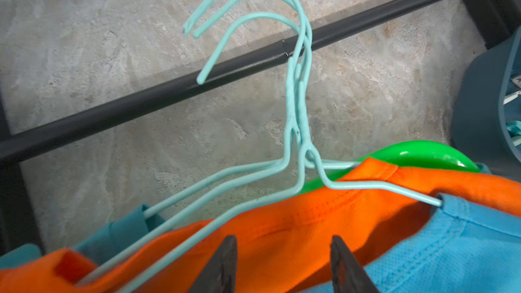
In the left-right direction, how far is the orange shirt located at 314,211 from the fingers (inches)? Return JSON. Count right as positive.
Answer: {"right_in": 0.6}
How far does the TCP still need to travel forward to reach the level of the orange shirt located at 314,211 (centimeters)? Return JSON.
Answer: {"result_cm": 2.0}
